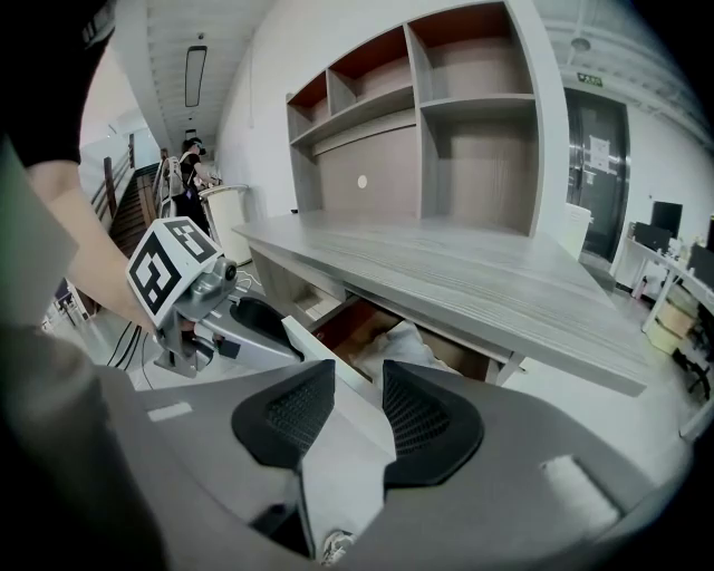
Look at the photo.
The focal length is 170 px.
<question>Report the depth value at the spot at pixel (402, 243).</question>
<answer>206 millimetres</answer>
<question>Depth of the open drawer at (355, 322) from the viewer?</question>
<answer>244 millimetres</answer>
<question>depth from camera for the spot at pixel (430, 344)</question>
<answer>221 millimetres</answer>
